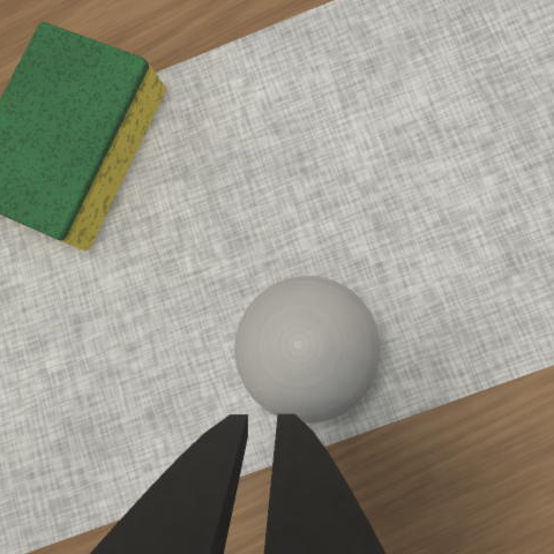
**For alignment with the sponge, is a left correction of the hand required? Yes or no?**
Yes.

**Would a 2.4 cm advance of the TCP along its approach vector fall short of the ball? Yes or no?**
Yes.

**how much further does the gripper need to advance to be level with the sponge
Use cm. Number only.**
13.8

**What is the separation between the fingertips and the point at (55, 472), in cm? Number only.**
18.6

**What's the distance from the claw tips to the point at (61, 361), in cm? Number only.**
18.4

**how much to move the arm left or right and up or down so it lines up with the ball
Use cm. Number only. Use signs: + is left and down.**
(-1.5, -1.0)

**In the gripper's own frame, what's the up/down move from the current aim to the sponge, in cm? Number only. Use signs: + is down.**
-10.5

